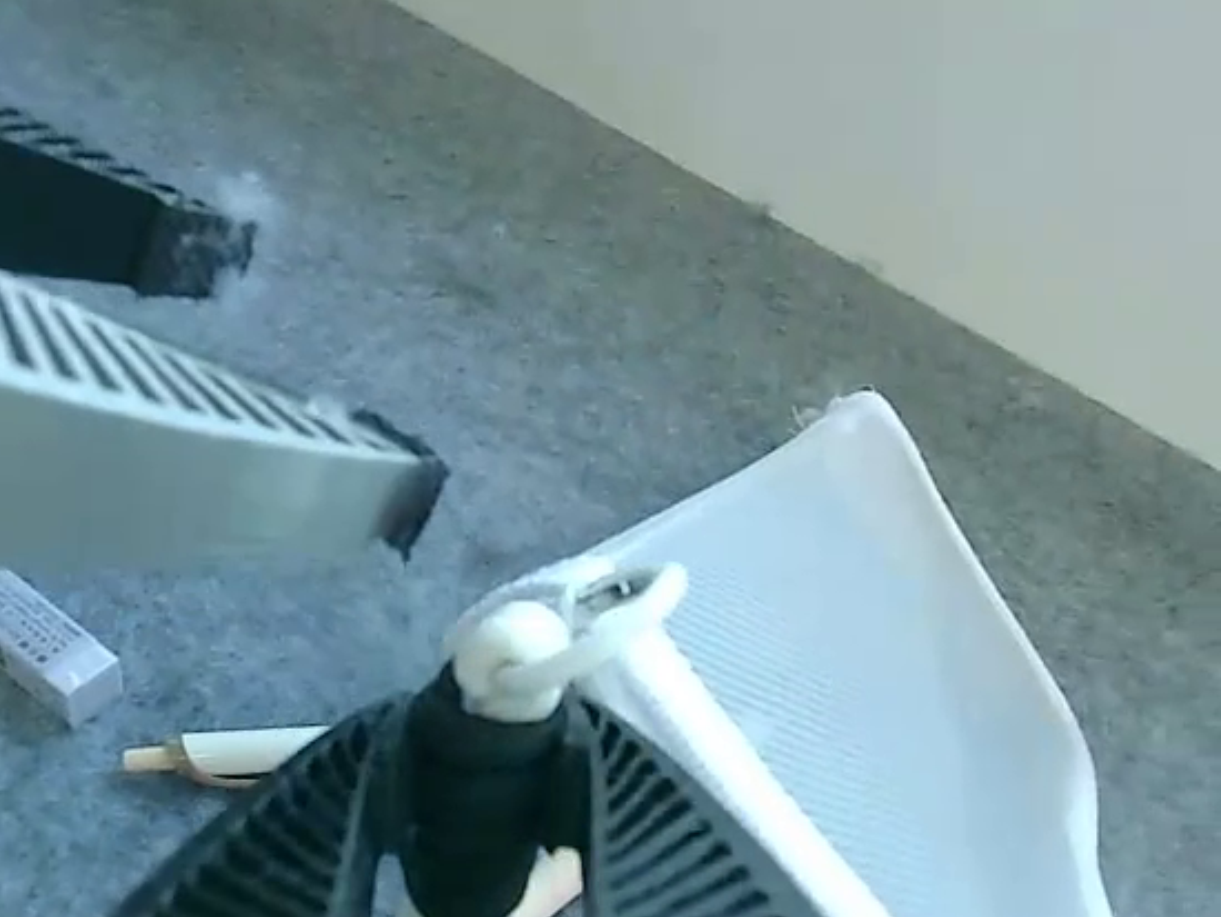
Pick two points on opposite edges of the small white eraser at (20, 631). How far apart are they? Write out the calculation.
Real size ~ 1.6 cm
Edges: (2, 654), (45, 601)
Apparent size = sqrt((45 - 2)**2 + (654 - 601)**2) = 68 px
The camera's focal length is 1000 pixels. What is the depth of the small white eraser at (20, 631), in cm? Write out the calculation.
Depth = focal length * real size / apparent size = 1000 * 1.6 / 68 = 23.5 cm
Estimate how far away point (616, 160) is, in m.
0.521
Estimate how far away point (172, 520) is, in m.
0.096
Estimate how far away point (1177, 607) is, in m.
0.359
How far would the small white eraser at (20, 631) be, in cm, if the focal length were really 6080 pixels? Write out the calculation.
Depth = focal length * real size / apparent size = 6080 * 1.6 / 68 = 143.1 cm
